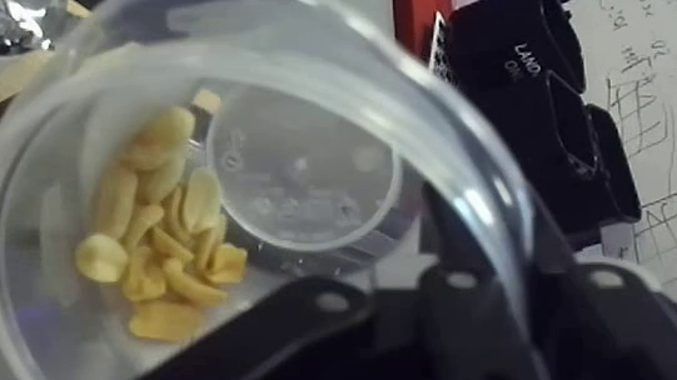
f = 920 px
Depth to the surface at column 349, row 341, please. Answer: 117 mm
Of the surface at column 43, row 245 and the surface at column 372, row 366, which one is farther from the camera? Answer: the surface at column 43, row 245
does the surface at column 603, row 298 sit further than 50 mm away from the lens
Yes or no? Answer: yes
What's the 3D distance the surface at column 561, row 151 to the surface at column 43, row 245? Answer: 1347 mm
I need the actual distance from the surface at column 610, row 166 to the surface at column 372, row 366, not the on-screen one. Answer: 1551 mm
